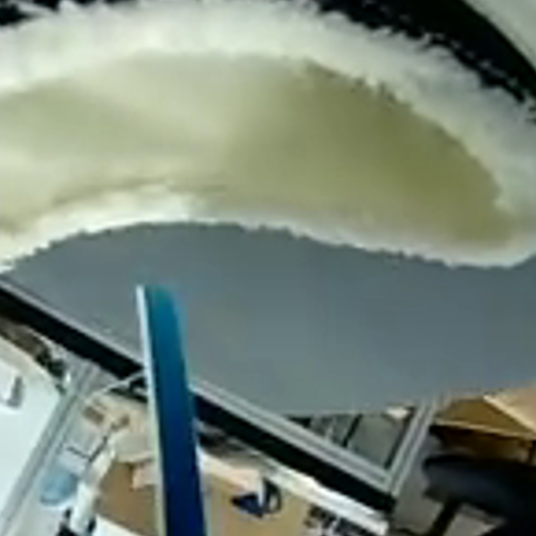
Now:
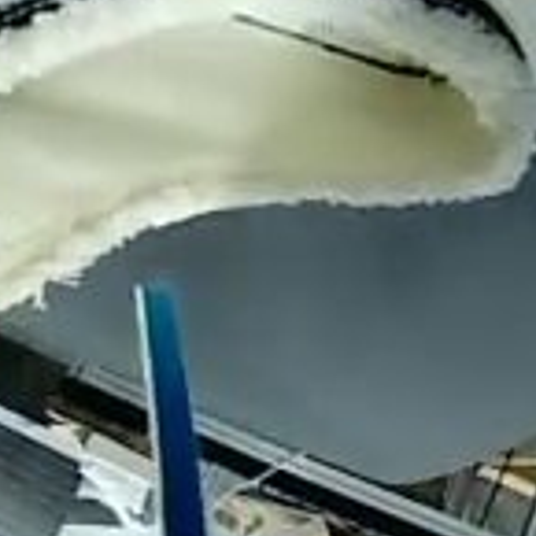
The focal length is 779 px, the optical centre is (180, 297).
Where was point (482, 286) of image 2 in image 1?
[410, 276]
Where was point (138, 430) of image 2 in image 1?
[13, 320]
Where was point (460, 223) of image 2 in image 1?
hidden
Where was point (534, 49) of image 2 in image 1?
out of view
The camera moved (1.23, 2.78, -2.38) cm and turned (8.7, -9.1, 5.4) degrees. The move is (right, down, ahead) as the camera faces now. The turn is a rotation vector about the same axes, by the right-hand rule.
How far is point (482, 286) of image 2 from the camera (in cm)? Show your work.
In image 1: (410, 276)
Lens distortion: too large to triangulate
Depth by eye ≈ 28.5 cm
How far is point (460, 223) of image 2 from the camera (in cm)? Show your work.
In image 1: hidden, so can't triangulate
Depth by eye ≈ 25.2 cm
